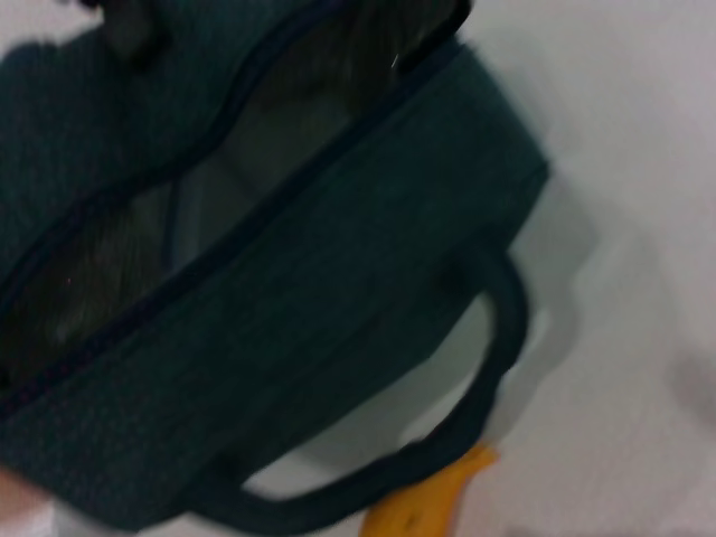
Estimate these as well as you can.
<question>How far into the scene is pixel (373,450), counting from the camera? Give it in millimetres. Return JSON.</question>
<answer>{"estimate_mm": 329}</answer>
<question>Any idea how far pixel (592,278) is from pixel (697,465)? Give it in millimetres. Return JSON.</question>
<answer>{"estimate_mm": 90}</answer>
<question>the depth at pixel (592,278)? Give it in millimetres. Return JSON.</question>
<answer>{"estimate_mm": 309}</answer>
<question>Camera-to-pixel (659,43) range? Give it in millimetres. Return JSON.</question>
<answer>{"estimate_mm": 316}</answer>
